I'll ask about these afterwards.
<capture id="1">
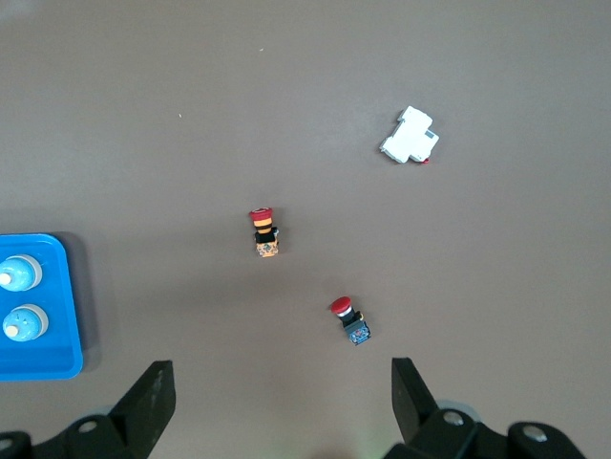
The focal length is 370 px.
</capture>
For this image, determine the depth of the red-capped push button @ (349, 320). 0.626 metres
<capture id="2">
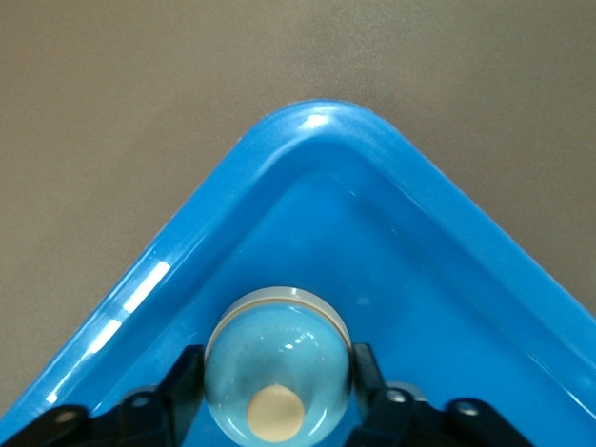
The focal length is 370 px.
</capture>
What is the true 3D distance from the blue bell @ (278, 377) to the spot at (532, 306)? 0.097 metres
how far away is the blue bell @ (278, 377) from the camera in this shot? 0.121 metres
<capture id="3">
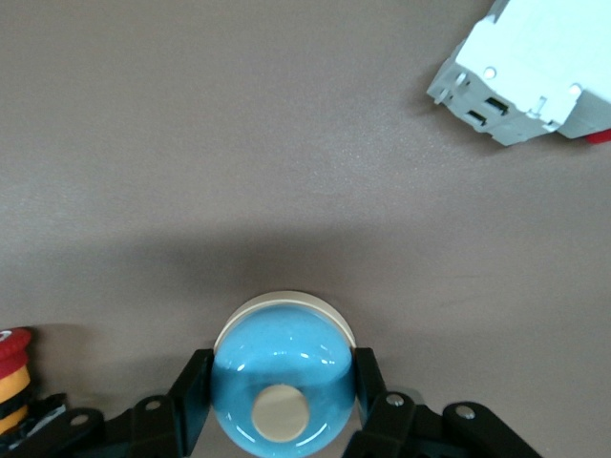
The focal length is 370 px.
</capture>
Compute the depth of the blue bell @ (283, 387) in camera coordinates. 0.125 metres
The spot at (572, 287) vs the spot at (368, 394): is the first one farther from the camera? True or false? true
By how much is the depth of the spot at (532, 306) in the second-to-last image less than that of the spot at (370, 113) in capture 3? 0.023 metres
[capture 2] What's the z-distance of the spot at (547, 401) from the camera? 0.166 metres
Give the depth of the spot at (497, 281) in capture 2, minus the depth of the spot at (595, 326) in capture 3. -0.025 metres
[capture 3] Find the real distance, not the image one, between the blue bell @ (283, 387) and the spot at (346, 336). 0.036 metres
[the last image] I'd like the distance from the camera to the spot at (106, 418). 0.170 metres
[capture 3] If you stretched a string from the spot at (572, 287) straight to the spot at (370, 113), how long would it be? 0.116 metres
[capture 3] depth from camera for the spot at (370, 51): 0.156 metres
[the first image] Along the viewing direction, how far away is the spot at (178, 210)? 0.625 metres
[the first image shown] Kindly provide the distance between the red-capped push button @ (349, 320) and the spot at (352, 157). 0.271 metres
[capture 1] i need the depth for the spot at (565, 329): 0.645 metres
